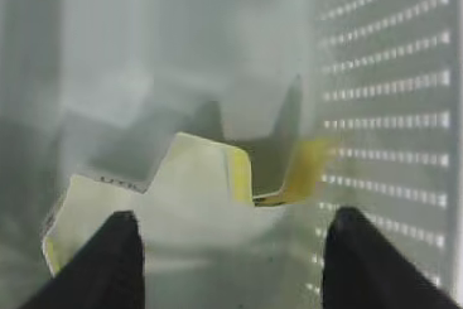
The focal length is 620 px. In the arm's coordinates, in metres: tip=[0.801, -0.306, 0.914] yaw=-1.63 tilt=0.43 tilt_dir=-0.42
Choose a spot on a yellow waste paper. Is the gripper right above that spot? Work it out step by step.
Yellow waste paper: at (198, 178)
Going straight down, the gripper lands at: (176, 152)
Error right in the image ≈ 0.009 m
Error up in the image ≈ -0.011 m
Image right, in the arm's axes = (cos(yaw), sin(yaw)) = (cos(-1.63), sin(-1.63)) = (-0.059, -0.998)
Image up, in the arm's axes = (-sin(yaw), cos(yaw)) = (0.998, -0.059)
Move = error right × image right + error up × image up = 0.009 × (-0.059, -0.998) + (-0.011) × (0.998, -0.059) = (-0.012, -0.008) m
Target = tip + move = (0.801, -0.306) + (-0.012, -0.008) = (0.789, -0.314) m
Length of the move = √((-0.012)² + (-0.008)²) = 0.014 m
Lined up (within 0.02 m)? 0.014 < 0.02, so yes
